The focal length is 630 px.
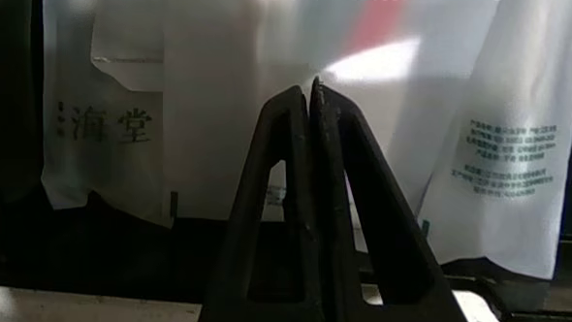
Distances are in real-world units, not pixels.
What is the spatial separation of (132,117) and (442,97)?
0.08 metres

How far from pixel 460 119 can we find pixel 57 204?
0.351ft

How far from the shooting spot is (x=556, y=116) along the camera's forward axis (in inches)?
5.75

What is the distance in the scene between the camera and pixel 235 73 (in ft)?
0.48

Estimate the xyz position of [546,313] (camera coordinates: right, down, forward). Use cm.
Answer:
(6.1, 3.6, 15.3)

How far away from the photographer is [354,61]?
0.467 feet

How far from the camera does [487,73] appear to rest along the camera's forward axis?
14.5cm

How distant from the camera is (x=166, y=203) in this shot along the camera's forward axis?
0.17m

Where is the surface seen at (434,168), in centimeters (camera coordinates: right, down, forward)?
(3.6, 0.2, 15.7)

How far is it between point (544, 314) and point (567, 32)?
6.6 cm

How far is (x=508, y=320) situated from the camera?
152 mm

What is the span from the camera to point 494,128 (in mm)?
147

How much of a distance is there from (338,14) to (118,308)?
13.3cm

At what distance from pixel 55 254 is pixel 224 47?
6.6cm

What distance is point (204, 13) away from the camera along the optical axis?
0.14 metres

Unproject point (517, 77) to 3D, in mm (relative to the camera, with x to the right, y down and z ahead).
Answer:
(51, -19, 142)

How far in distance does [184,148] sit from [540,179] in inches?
3.38

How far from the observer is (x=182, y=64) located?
0.482 feet
